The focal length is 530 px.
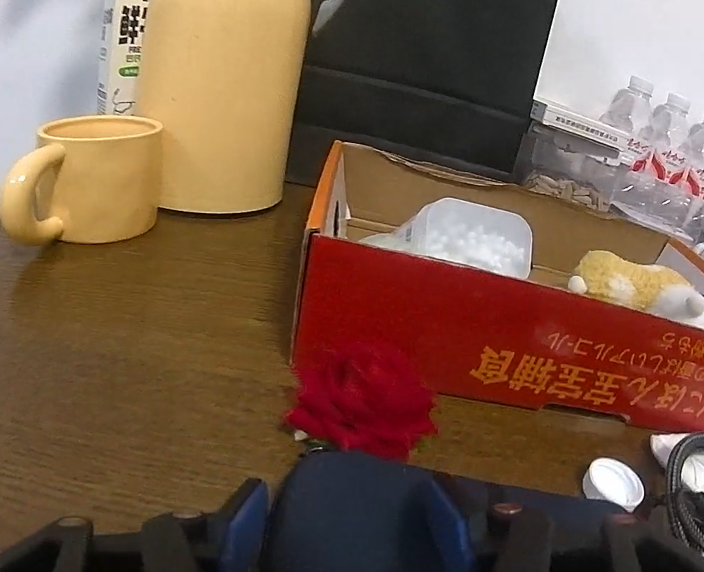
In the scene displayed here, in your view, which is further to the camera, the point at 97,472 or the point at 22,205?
the point at 22,205

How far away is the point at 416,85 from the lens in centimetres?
51.2

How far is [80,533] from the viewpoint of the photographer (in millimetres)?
80

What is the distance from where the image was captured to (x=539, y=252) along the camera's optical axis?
0.455m

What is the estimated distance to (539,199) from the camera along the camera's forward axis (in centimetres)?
43.4

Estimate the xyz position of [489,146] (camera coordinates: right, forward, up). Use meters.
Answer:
(0.143, 0.527, 0.149)

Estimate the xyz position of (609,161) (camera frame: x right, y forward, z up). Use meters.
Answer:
(0.265, 0.493, 0.136)

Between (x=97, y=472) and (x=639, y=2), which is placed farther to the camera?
(x=639, y=2)

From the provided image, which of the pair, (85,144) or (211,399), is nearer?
(211,399)

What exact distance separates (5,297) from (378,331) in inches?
8.51

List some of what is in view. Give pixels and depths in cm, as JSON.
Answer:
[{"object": "brown table", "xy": [71, 369], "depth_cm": 21.8}, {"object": "red rose", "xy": [360, 401], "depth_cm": 19.6}, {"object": "yellow mug", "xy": [92, 183], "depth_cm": 31.8}, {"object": "dark navy pouch", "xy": [360, 539], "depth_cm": 12.9}]

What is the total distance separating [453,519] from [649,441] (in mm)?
207

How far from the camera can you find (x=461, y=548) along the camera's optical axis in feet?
0.311

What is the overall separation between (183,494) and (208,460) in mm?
20

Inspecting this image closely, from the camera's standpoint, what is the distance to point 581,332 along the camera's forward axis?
0.232 meters

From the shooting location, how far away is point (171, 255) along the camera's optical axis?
0.341m

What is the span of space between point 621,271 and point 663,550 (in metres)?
0.320

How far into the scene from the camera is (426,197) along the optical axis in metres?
0.439
